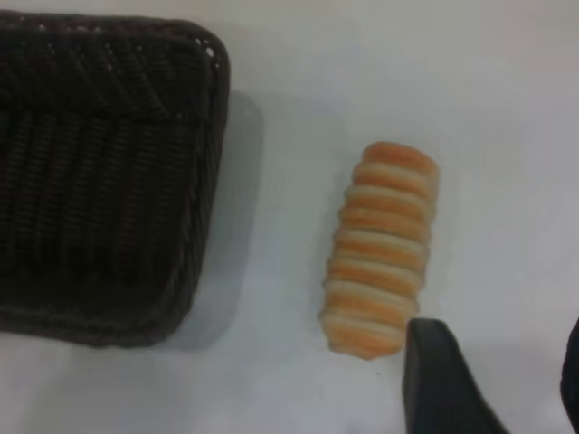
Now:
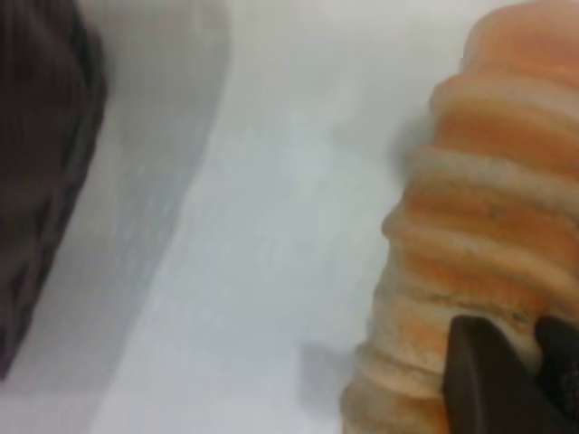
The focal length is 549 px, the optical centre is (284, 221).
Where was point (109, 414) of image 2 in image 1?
[233, 330]
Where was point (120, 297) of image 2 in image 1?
[235, 271]
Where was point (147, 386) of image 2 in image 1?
[251, 312]
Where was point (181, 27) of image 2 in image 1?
[255, 151]
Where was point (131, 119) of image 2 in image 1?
[235, 191]
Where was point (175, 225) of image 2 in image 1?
[258, 234]
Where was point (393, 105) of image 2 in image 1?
[349, 171]
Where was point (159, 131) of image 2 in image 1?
[248, 194]
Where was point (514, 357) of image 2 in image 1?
on the gripper
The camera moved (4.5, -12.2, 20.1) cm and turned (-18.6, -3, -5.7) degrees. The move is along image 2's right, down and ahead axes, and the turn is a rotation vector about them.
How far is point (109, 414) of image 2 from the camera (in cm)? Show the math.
In image 1: (233, 330)
Lens distortion: small
Corrected for the turn = (233, 330) rotated by (18.6, 3, 5.7) degrees = (261, 146)
Parallax in y = 146 - 414 = -268 px
Pixels from centre = 146 - 221 = -75 px
Depth = (focal length * move down - pixels from centre * move ahead) / parallax = (549 * (-12.2) - (-75) * 20.1) / (-268) = (-6697.8 - (-1507.5)) / (-268) = -5190.3 / (-268) = 19.4 cm
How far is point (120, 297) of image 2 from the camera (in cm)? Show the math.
In image 1: (235, 271)
Lens distortion: small
Corrected for the turn = (235, 271) rotated by (18.6, 3, 5.7) degrees = (267, 87)
Parallax in y = 87 - 297 = -210 px
Pixels from centre = 87 - 221 = -134 px
Depth = (focal length * move down - pixels from centre * move ahead) / parallax = (549 * (-12.2) - (-134) * 20.1) / (-210) = (-6697.8 - (-2693.4)) / (-210) = -4004.4 / (-210) = 19.1 cm
